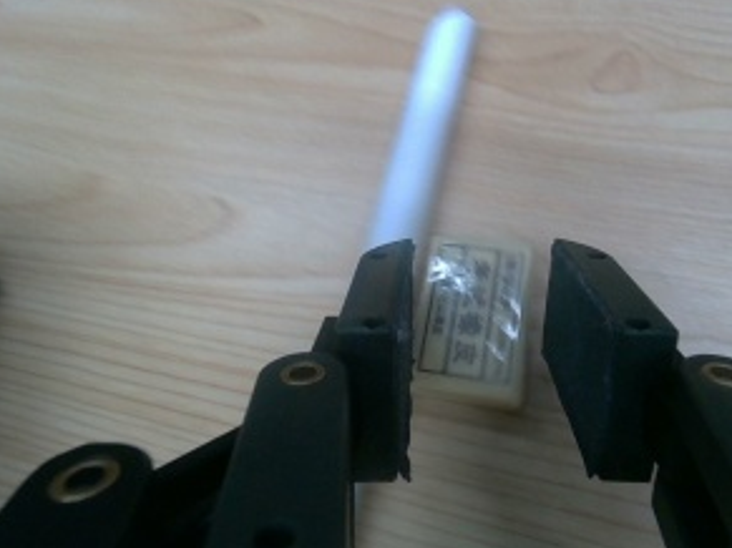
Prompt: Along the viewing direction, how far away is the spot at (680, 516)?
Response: 6.3cm

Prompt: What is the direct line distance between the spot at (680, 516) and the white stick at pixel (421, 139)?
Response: 9.8cm

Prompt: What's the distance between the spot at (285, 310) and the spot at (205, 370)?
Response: 2.2cm

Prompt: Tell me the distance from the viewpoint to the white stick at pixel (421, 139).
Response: 13.4cm

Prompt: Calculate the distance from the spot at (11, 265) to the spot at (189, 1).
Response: 9.4cm

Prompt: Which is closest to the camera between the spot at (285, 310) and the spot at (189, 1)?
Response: the spot at (285, 310)

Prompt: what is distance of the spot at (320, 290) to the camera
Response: 13.0cm

